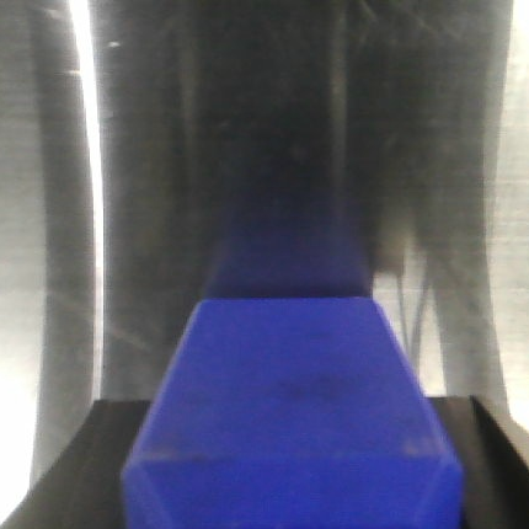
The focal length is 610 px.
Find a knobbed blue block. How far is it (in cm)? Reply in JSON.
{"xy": [294, 466], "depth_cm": 6.8}
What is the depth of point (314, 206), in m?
0.141
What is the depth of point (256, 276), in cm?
14.5
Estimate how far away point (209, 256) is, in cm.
14.3
